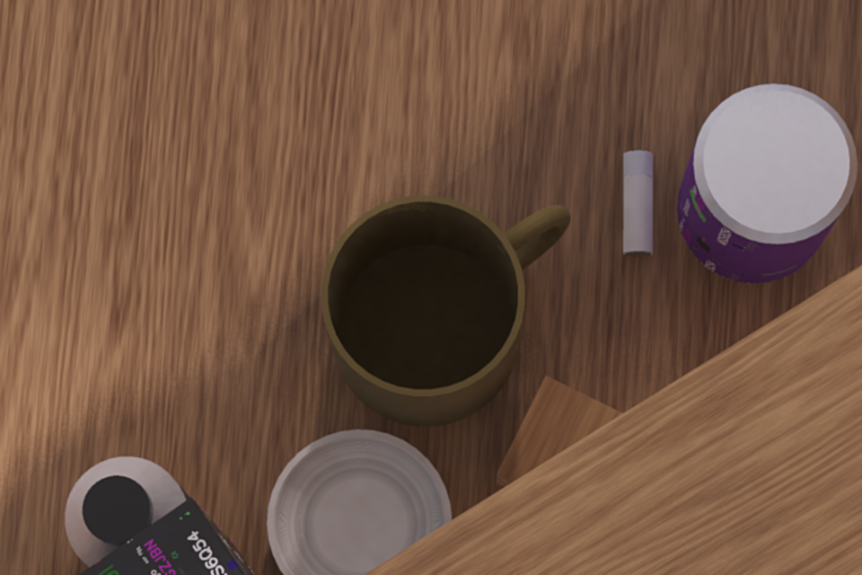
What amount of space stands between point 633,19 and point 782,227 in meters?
0.178

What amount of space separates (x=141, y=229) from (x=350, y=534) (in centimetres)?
18.2

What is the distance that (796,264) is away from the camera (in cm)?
136.4

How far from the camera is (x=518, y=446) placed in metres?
1.337

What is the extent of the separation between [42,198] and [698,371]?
606mm

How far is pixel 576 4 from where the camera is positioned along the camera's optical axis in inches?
55.89

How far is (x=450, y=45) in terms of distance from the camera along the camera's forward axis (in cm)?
141.7

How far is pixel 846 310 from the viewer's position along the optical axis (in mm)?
871

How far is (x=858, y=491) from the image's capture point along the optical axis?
861 millimetres

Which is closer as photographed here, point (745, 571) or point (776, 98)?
point (745, 571)

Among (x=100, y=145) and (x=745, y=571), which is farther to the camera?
(x=100, y=145)

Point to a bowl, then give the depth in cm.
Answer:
(353, 504), 137.3 cm

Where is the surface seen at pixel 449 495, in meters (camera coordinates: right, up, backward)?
(0.009, -0.100, -1.377)

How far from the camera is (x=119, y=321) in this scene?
139.4 centimetres

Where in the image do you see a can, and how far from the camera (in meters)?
(766, 182), 1.290 meters

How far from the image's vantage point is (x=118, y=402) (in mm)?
1387

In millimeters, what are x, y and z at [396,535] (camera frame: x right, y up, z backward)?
(-17, -119, -1370)

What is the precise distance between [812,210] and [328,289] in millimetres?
221

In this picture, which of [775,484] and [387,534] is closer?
[775,484]
